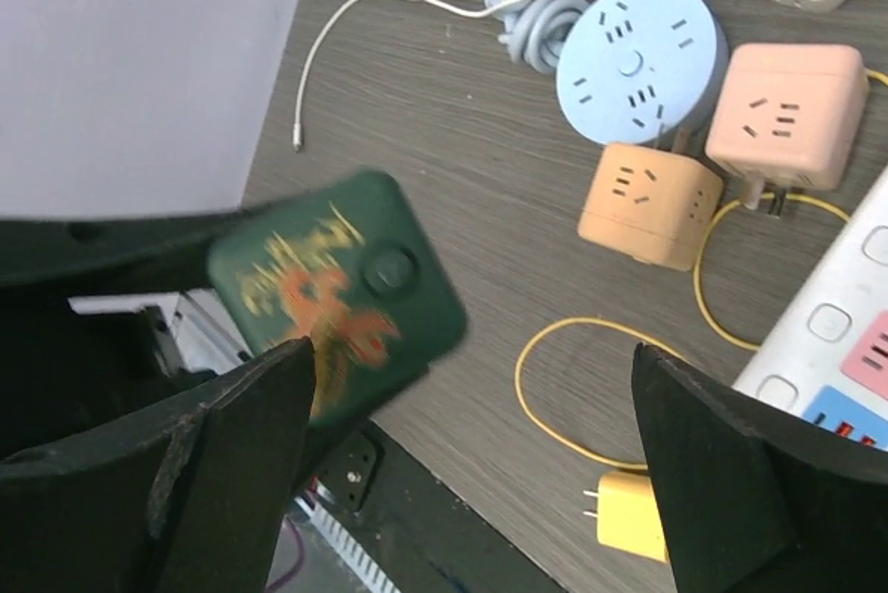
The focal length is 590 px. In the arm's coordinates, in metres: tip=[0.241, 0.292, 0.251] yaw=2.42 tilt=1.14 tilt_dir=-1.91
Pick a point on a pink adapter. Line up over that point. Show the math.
Pink adapter: pixel (791, 105)
Going straight down, the gripper lands at: (736, 359)
Gap right in the image ≈ 0.047 m
Gap up in the image ≈ 0.116 m
Image right, in the arm's axes = (cos(yaw), sin(yaw)) = (cos(2.42), sin(2.42)) = (-0.751, 0.661)
Image up, in the arm's axes = (-sin(yaw), cos(yaw)) = (-0.661, -0.751)
Move = gap right × image right + gap up × image up = 0.047 × (-0.751, 0.661) + 0.116 × (-0.661, -0.751) = (-0.112, -0.056) m
Target = tip + move = (0.241, 0.292) + (-0.112, -0.056) = (0.129, 0.236) m
Length of the move = √((-0.112)² + (-0.056)²) = 0.125 m
Lined up before the move (within 0.02 m)? 0.125 ≥ 0.02, so no
